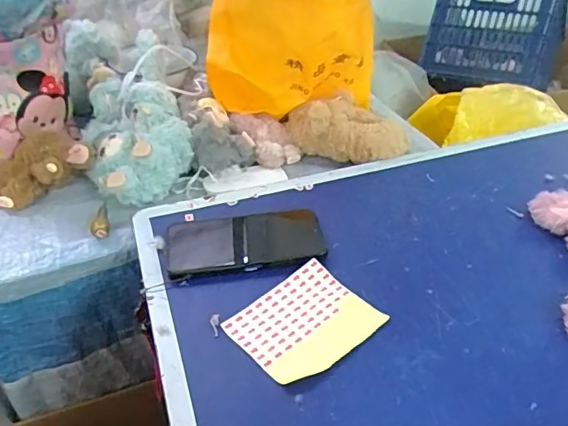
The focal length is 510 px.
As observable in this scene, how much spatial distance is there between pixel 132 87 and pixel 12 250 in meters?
0.267

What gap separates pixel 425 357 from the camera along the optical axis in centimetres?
44.3

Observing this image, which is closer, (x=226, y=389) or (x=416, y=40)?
(x=226, y=389)

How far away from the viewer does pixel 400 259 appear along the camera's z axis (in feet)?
1.771

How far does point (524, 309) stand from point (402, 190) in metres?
0.202

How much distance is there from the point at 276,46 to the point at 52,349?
464 millimetres

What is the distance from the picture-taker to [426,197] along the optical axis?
0.619m

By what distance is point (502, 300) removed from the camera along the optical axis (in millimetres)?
495

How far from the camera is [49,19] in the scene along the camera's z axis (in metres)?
0.639

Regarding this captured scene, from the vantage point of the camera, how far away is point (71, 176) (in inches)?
27.00

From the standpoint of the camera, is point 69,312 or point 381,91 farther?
point 381,91

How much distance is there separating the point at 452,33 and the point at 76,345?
1.300 meters

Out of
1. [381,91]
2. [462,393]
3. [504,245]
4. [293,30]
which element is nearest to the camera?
[462,393]

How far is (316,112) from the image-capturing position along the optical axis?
2.271 ft

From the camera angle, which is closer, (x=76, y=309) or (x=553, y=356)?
(x=553, y=356)

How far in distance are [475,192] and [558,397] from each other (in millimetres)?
281

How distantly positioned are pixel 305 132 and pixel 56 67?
33.2 cm

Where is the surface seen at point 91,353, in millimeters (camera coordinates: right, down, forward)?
(-241, 176, 643)

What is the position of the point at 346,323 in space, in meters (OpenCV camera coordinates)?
(0.057, 0.101, 0.469)

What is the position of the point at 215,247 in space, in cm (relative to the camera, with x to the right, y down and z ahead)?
(-7.6, 3.8, 56.9)

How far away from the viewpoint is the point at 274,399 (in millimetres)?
411

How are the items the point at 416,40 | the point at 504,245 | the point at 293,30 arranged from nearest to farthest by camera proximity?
the point at 504,245 → the point at 293,30 → the point at 416,40

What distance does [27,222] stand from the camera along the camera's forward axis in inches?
24.23
